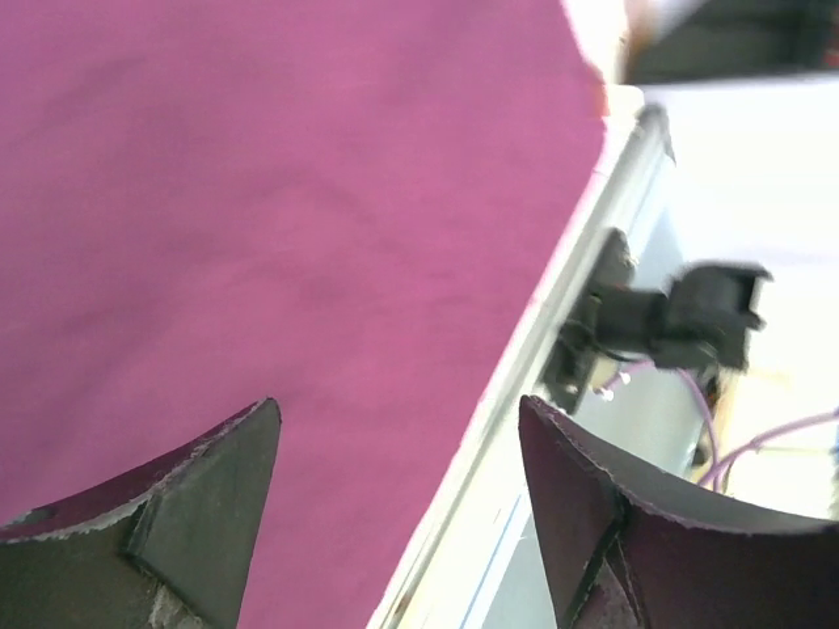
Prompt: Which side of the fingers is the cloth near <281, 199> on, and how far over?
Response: 0.061 meters to the left

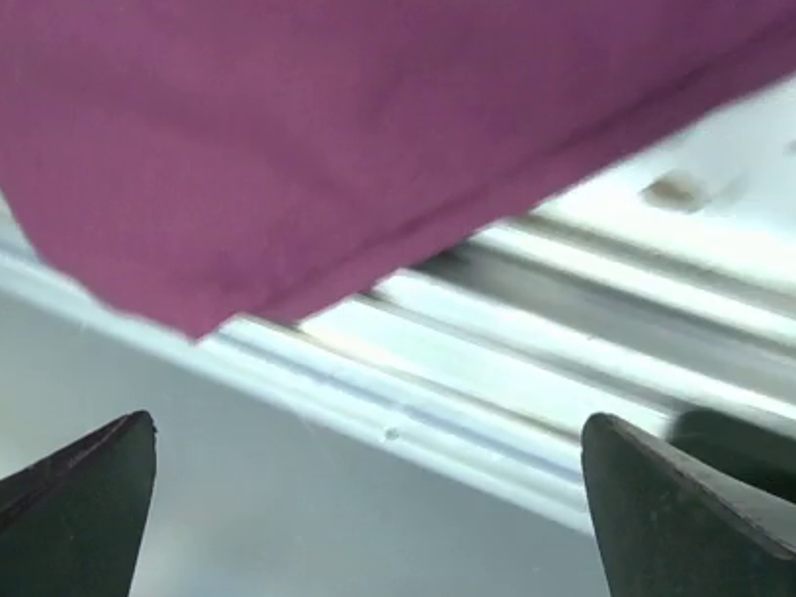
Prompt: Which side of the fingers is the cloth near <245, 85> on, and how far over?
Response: 0.034 meters to the left

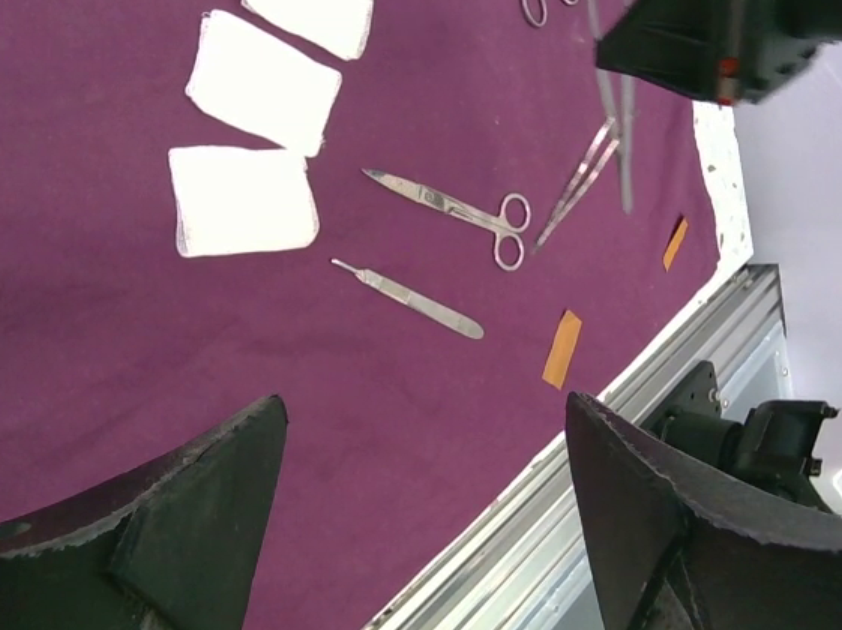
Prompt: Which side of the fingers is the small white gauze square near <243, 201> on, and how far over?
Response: 0.092 meters to the left

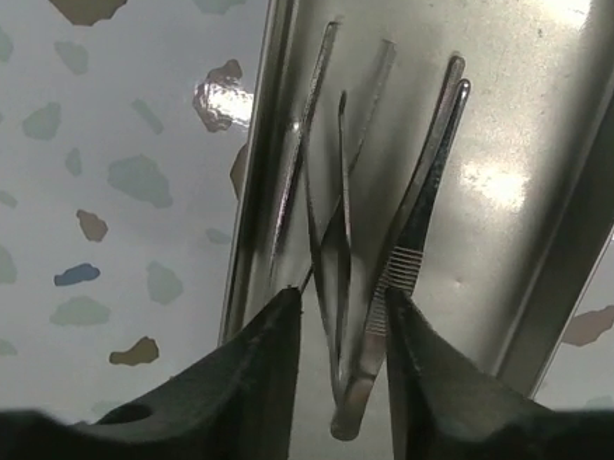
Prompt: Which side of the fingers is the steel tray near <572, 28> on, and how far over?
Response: 0.059 meters to the right

